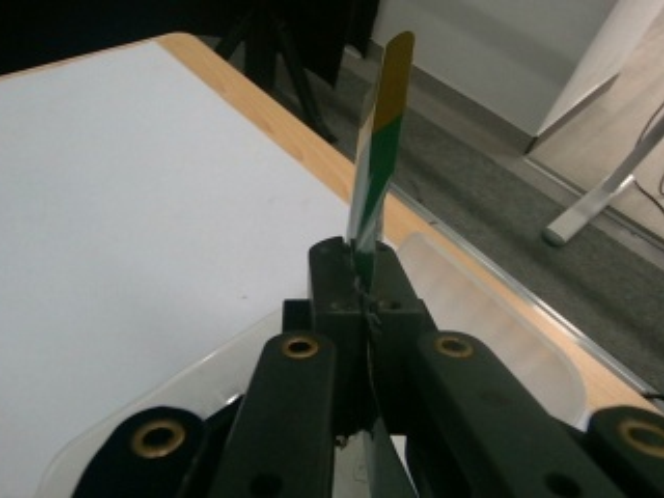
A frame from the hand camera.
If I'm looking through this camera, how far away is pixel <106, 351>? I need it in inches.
11.2 inches

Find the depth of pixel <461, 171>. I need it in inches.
57.8 inches

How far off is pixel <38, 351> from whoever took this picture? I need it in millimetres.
278 millimetres

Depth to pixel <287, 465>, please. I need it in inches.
1.9 inches

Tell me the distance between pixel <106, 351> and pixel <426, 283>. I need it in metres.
0.209 metres

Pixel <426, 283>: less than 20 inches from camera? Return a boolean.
true

